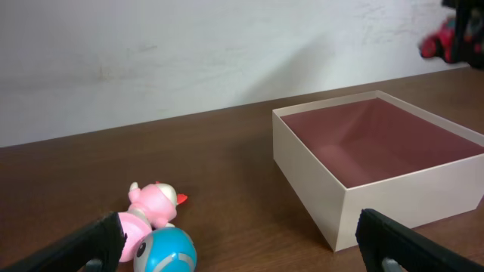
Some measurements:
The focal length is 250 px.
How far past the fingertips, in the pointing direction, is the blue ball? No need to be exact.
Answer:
about 0.08 m
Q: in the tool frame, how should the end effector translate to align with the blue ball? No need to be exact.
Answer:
0.07 m to the left and 0.12 m down
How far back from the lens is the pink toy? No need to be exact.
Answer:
about 0.30 m
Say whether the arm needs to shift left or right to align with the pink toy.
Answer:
left
